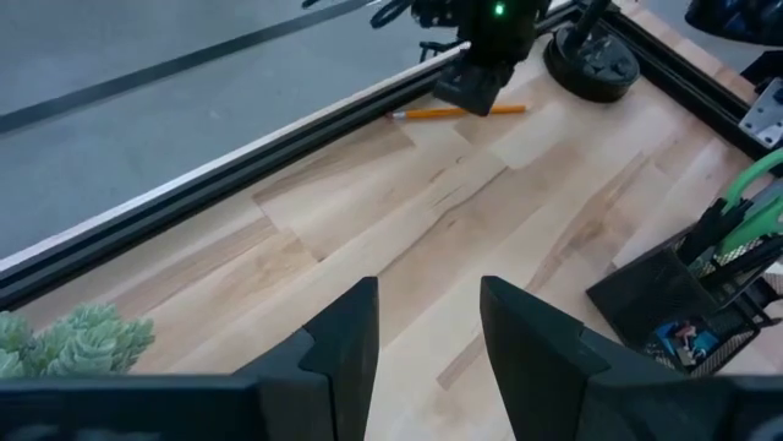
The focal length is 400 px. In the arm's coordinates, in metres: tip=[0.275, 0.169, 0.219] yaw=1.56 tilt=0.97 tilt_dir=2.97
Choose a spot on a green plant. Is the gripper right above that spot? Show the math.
Green plant: pixel (91, 344)
Going straight down, the gripper lands at: (341, 419)
Gap right in the picture ≈ -0.119 m
Gap up in the picture ≈ 0.005 m
Picture right, in the arm's axes = (cos(yaw), sin(yaw)) = (cos(1.56), sin(1.56)) = (0.011, 1.000)
Picture up, in the arm's axes = (-sin(yaw), cos(yaw)) = (-1.000, 0.011)
Move = gap right × picture right + gap up × picture up = -0.119 × (0.011, 1.000) + 0.005 × (-1.000, 0.011) = (-0.006, -0.119) m
New position = tip + move = (0.275, 0.169) + (-0.006, -0.119) = (0.269, 0.050) m
Distance to move = √((-0.006)² + (-0.119)²) = 0.119 m
Lined up (within 0.02 m)? 0.119 ≥ 0.02, so no
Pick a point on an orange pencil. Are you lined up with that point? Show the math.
Orange pencil: pixel (436, 114)
Going straight down, the gripper lands at: (341, 419)
Gap right in the picture ≈ 0.081 m
Gap up in the picture ≈ 0.312 m
Picture right, in the arm's axes = (cos(yaw), sin(yaw)) = (cos(1.56), sin(1.56)) = (0.011, 1.000)
Picture up, in the arm's axes = (-sin(yaw), cos(yaw)) = (-1.000, 0.011)
Move = gap right × picture right + gap up × picture up = 0.081 × (0.011, 1.000) + 0.312 × (-1.000, 0.011) = (-0.311, 0.084) m
New position = tip + move = (0.275, 0.169) + (-0.311, 0.084) = (-0.036, 0.253) m
Distance to move = √((-0.311)² + 0.084²) = 0.322 m
Lined up (within 0.02 m)? 0.322 ≥ 0.02, so no
